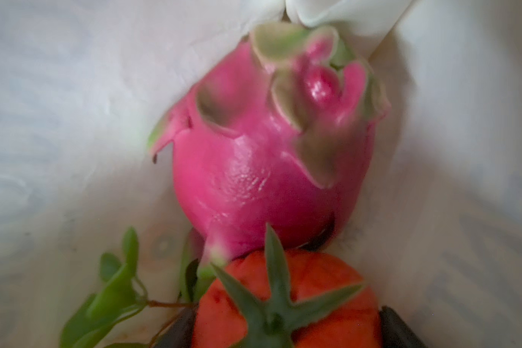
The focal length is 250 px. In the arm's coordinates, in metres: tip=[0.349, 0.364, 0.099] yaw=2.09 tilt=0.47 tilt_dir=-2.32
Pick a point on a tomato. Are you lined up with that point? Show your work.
Tomato: at (292, 344)
Going straight down, the gripper lands at: (286, 323)
Gap right in the image ≈ 0.006 m
Gap up in the image ≈ 0.011 m (measured in the arm's xy plane; from this camera angle, the point appears below the landing spot)
Image right, in the arm's axes = (cos(yaw), sin(yaw)) = (cos(2.09), sin(2.09)) = (-0.496, 0.868)
Image up, in the arm's axes = (-sin(yaw), cos(yaw)) = (-0.868, -0.496)
Move = gap right · image right + gap up · image up = 0.006 · (-0.496, 0.868) + 0.011 · (-0.868, -0.496) = (-0.013, 0.000) m
New position = tip + move = (0.349, 0.364) + (-0.013, 0.000) = (0.336, 0.364) m
Length of the move = √((-0.013)² + 0.000²) = 0.013 m
Lined up (within 0.02 m)? 0.013 < 0.02, so yes
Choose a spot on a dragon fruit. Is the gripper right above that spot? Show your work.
Dragon fruit: at (271, 162)
Going straight down, the gripper lands at: (286, 323)
Gap right in the image ≈ -0.002 m
Gap up in the image ≈ 0.055 m
Image right, in the arm's axes = (cos(yaw), sin(yaw)) = (cos(2.09), sin(2.09)) = (-0.496, 0.868)
Image up, in the arm's axes = (-sin(yaw), cos(yaw)) = (-0.868, -0.496)
Move = gap right · image right + gap up · image up = -0.002 · (-0.496, 0.868) + 0.055 · (-0.868, -0.496) = (-0.047, -0.029) m
New position = tip + move = (0.349, 0.364) + (-0.047, -0.029) = (0.302, 0.335) m
Length of the move = √((-0.047)² + (-0.029)²) = 0.055 m
Lined up (within 0.02 m)? 0.055 ≥ 0.02, so no
